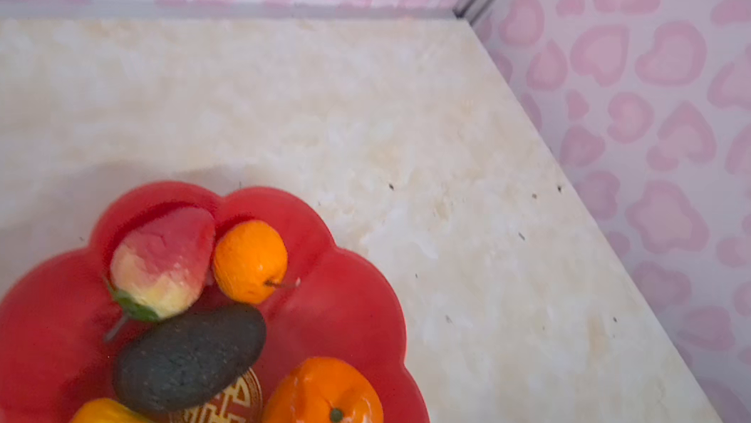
(1) Would a person facing the camera need to reach to their left to get the small orange seen at (249, 252)?
Solution: no
(2) In which direction, left or right, would the small orange seen at (249, 252) travel across the frame if it were taken away from the middle?
Solution: left
